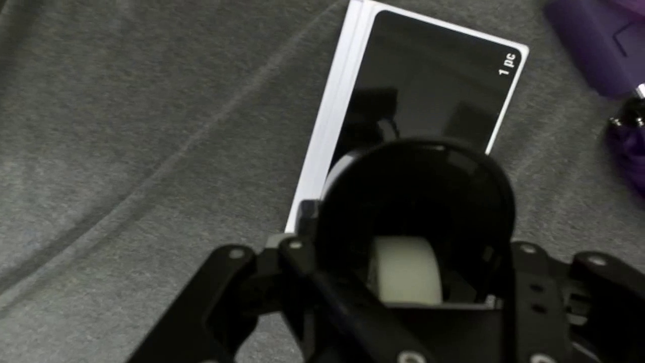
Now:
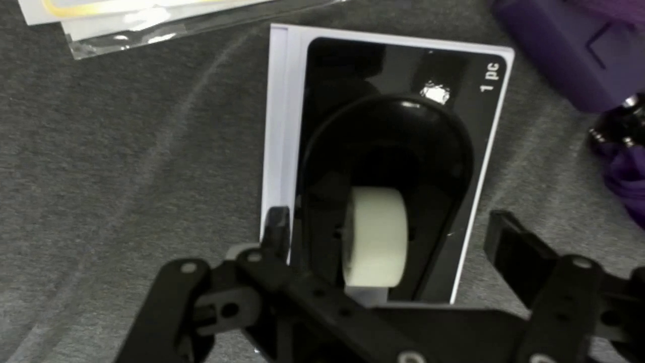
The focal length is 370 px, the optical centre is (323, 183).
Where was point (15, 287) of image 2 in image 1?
[126, 161]
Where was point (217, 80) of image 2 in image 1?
[323, 25]
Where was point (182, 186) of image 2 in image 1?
[275, 104]
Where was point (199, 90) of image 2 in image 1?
[308, 30]
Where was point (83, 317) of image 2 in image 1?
[169, 199]
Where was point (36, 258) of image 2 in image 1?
[149, 140]
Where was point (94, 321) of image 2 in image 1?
[176, 205]
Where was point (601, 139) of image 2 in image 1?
[618, 123]
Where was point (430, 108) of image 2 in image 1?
moved
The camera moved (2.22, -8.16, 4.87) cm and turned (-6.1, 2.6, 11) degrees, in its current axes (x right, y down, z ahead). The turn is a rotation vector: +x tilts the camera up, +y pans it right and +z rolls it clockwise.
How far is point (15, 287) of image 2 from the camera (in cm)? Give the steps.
Match in image 1: (126, 161)
Lens distortion: small
Without the rotation = (126, 161) rotated by (6.1, -2.6, -11) degrees = (98, 161)
Parallax in y = 161 − 287 = -126 px
Pixels from centre = 161 − 183 = -22 px
Depth = (focal length × move down − pixels from centre × move ahead) / parallax = (370 × (-8.16) − (-22) × 4.87) / (-126) = (-3019.2 − (-107.14)) / (-126) = -2912.06 / (-126) = 23.1 cm
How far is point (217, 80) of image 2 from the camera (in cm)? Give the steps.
Match in image 1: (323, 25)
Lens distortion: small
Without the rotation = (323, 25) rotated by (6.1, -2.6, -11) degrees = (270, -20)
Parallax in y = -20 − 80 = -100 px
Pixels from centre = -20 − 183 = -203 px
Depth = (focal length × move down − pixels from centre × move ahead) / parallax = (370 × (-8.16) − (-203) × 4.87) / (-100) = (-3019.2 − (-988.61)) / (-100) = -2030.59 / (-100) = 20.3 cm
